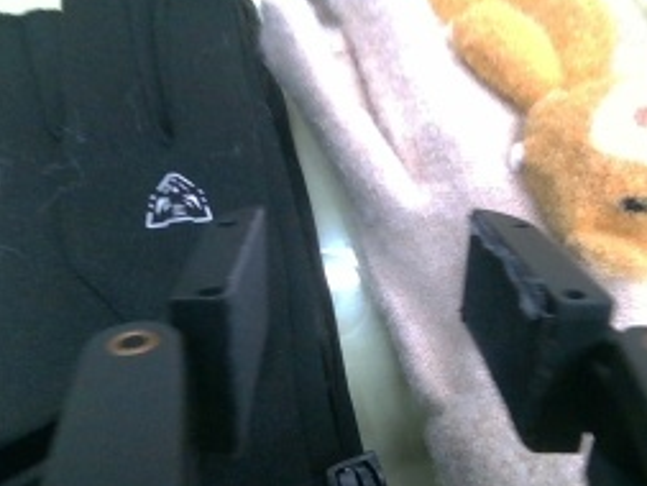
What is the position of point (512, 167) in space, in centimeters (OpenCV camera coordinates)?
(4.0, -1.6, 11.6)

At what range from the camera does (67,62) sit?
0.14 metres

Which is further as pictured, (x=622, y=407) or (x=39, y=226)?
(x=39, y=226)

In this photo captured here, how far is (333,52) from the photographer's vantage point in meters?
0.14

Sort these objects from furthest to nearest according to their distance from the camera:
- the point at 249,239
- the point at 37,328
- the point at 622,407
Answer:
the point at 37,328 > the point at 249,239 > the point at 622,407

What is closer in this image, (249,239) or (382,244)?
(249,239)

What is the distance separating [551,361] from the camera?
0.243 feet

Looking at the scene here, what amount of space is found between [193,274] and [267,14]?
86 millimetres

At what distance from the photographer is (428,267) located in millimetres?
127

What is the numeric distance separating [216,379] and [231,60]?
0.09 meters

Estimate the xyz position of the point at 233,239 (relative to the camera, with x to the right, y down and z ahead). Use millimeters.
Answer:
(-15, -1, 95)

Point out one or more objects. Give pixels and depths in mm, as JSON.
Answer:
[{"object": "orange teddy bear", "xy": [609, 141], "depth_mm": 99}, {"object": "black glove", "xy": [70, 154], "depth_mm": 132}]

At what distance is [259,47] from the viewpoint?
152 mm

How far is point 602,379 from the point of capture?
71mm

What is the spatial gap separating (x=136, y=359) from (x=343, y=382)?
7.7 centimetres

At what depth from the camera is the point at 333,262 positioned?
0.15 m

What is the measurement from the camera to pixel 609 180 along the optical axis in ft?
0.32

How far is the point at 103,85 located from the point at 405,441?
0.12m
